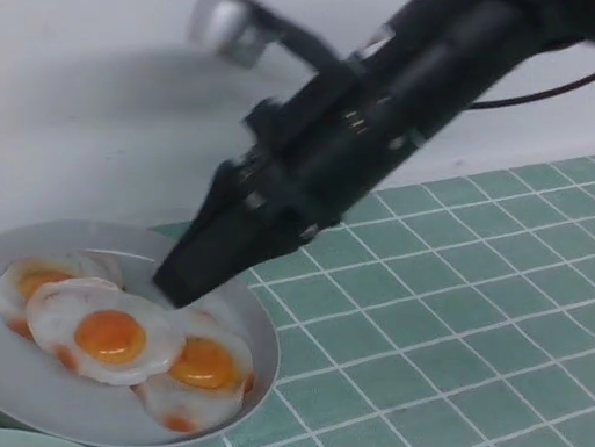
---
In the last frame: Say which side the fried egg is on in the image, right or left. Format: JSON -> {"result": "left"}
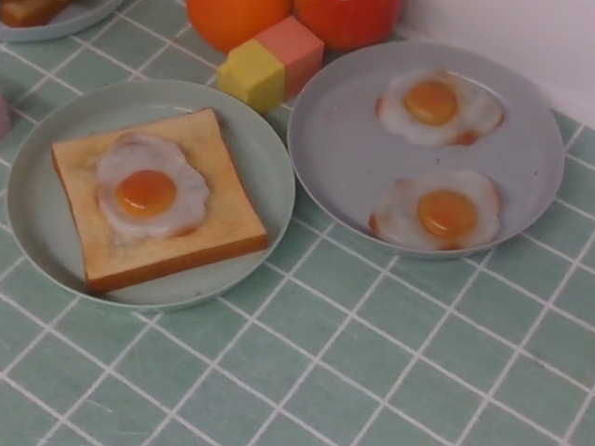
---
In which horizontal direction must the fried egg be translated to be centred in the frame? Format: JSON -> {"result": "right"}
